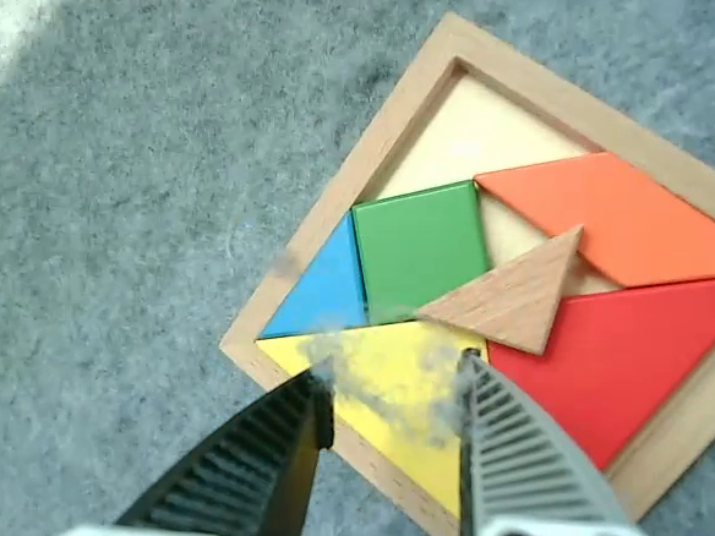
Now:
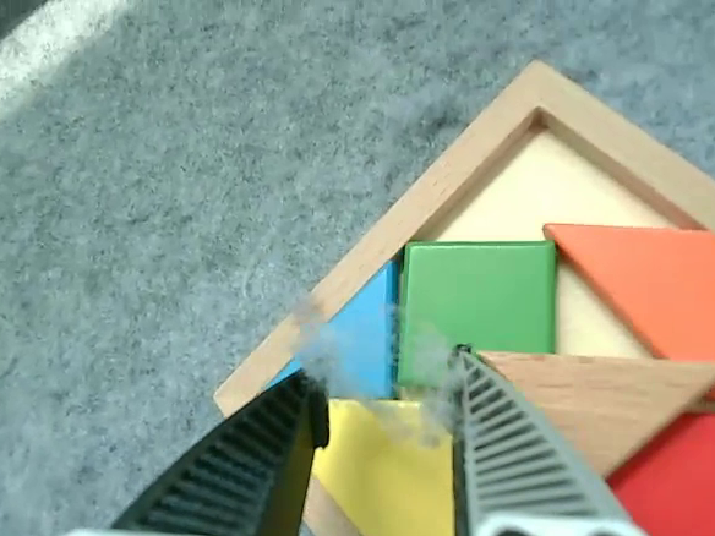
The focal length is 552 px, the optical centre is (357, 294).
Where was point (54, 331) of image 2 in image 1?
[67, 310]
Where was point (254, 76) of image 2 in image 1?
[199, 53]
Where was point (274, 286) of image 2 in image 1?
[254, 244]
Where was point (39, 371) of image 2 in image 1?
[63, 347]
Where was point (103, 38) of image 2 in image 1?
[46, 31]
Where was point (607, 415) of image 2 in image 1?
[534, 313]
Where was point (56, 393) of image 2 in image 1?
[83, 363]
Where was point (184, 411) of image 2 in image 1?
[196, 360]
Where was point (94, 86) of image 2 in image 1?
[49, 80]
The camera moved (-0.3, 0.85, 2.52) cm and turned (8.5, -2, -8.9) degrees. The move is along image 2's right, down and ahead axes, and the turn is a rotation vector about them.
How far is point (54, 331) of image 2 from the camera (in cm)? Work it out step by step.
Match in image 1: (67, 310)
Lens distortion: small
With the camera's turn undone = (67, 310) rotated by (-8.5, 2, 8.9) degrees = (83, 348)
Shift in x = 83 - 54 = 29 px
Pixels from centre = 83 - 357 = -274 px
Depth = (focal length * move right - pixels from centre * move ahead) / shift = (552 * (-0.3) - (-274) * 2.52) / 29 = (-165.6 - (-690.48)) / 29 = 524.88 / 29 = 18.1 cm
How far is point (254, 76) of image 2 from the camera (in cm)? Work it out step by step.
Match in image 1: (199, 53)
Lens distortion: small
With the camera's turn undone = (199, 53) rotated by (-8.5, 2, 8.9) degrees = (258, 128)
Shift in y = 128 - 76 = 52 px
Pixels from centre = 128 - 294 = -166 px
Depth = (focal length * move down - pixels from centre * move ahead) / shift = (552 * 0.85 - (-166) * 2.52) / 52 = (469.2 - (-418.32)) / 52 = 887.52 / 52 = 17.1 cm
